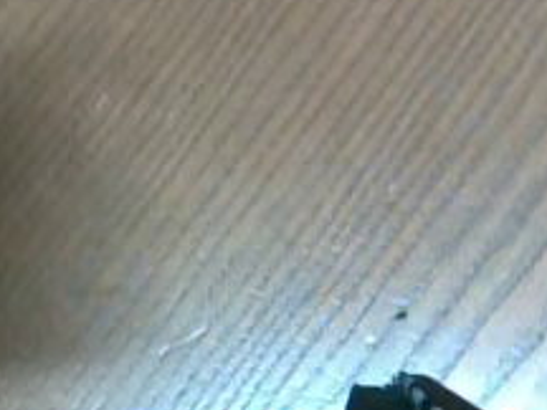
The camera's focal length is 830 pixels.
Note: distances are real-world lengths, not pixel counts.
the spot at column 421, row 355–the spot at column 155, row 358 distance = 6.5cm
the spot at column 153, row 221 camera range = 20.4cm
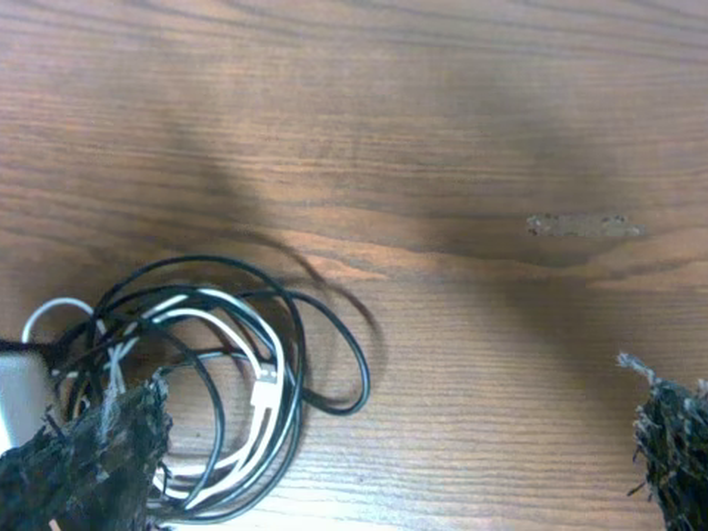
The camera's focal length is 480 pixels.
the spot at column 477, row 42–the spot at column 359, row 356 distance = 26.7cm
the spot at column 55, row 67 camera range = 39.5cm
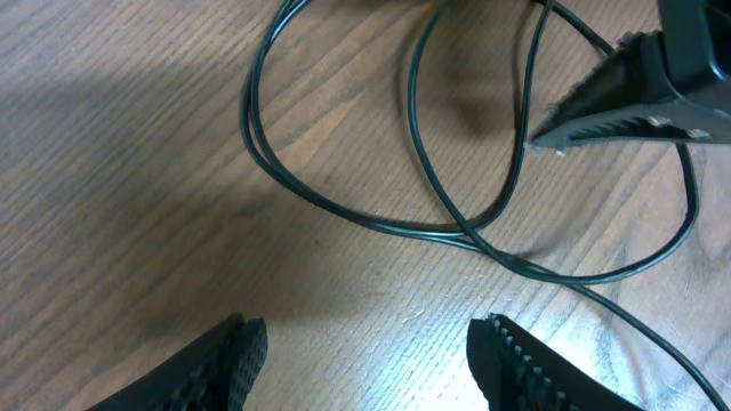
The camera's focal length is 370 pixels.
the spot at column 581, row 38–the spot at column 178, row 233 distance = 28.5cm
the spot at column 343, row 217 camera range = 21.5cm
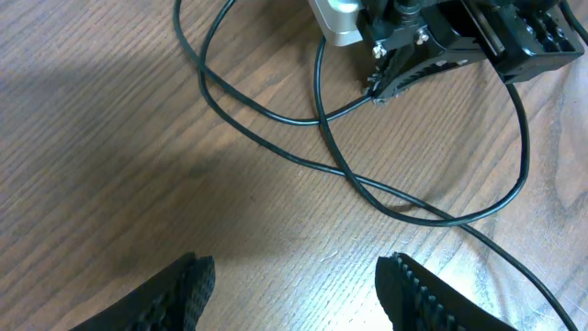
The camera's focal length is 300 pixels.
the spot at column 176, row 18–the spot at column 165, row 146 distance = 10.7cm
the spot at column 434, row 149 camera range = 22.7cm
